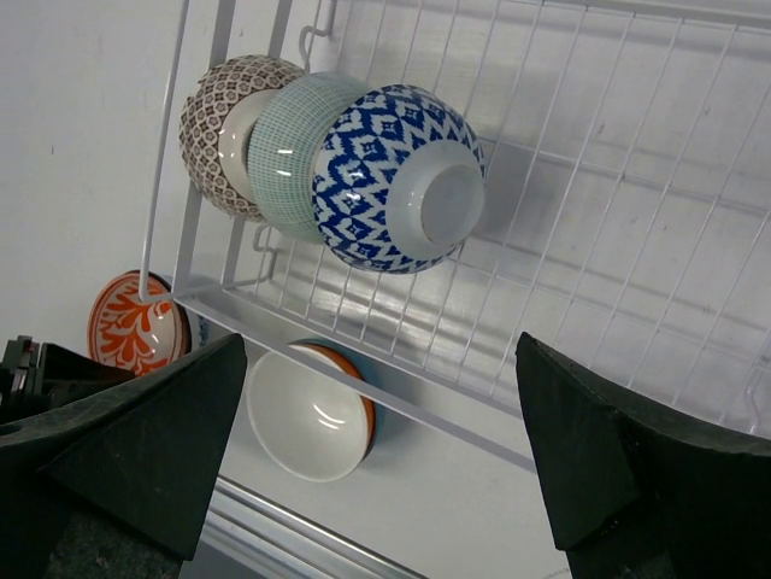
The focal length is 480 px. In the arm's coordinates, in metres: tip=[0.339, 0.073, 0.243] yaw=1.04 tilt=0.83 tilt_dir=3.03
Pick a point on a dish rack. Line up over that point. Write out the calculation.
Dish rack: pixel (578, 240)
Where the gripper would land: (516, 274)
Error right in the image ≈ 0.043 m
Error up in the image ≈ 0.026 m
Image right, in the arm's axes = (cos(yaw), sin(yaw)) = (cos(1.04), sin(1.04)) = (0.506, 0.862)
Image up, in the arm's axes = (-sin(yaw), cos(yaw)) = (-0.862, 0.506)
Move = error right × image right + error up × image up = 0.043 × (0.506, 0.862) + 0.026 × (-0.862, 0.506) = (-0.001, 0.050) m
Target = tip + move = (0.339, 0.073) + (-0.001, 0.050) = (0.338, 0.123) m
Length of the move = √((-0.001)² + 0.050²) = 0.050 m
Lined up already (within 0.02 m)? 0.050 ≥ 0.02, so no
